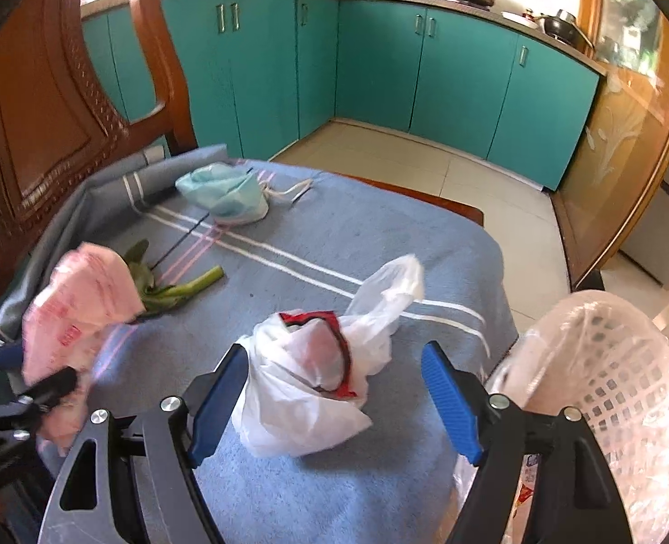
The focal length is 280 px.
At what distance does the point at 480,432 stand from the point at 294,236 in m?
0.20

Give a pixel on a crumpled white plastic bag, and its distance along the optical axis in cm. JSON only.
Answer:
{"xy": [313, 379], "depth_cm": 10.9}

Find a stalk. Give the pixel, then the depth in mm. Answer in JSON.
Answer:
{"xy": [195, 285], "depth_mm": 195}

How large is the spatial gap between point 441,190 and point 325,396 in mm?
1101

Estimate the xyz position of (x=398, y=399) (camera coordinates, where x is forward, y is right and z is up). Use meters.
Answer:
(0.146, 0.037, -0.073)

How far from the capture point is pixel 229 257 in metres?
0.22

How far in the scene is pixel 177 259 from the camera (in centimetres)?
22.3

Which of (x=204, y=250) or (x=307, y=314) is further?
(x=204, y=250)

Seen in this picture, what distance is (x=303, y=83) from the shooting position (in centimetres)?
101.3

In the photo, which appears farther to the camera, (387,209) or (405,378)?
(387,209)

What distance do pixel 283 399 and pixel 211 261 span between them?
0.509 feet

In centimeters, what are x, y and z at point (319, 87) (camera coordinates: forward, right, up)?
(112.7, -7.5, 88.4)

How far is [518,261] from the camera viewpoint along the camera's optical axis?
2.725 ft

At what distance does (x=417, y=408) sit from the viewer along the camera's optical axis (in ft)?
0.46

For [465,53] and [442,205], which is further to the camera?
[465,53]

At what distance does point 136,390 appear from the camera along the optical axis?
5.73 inches

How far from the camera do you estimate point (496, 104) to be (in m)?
0.95

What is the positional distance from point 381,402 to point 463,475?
0.212 ft

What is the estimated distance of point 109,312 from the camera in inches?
5.34

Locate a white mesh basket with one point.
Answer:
[613, 388]
